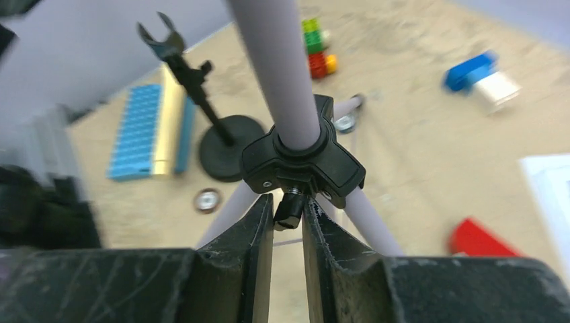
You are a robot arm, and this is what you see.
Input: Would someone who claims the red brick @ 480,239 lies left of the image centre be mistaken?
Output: yes
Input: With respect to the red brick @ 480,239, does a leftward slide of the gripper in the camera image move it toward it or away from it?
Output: away from it
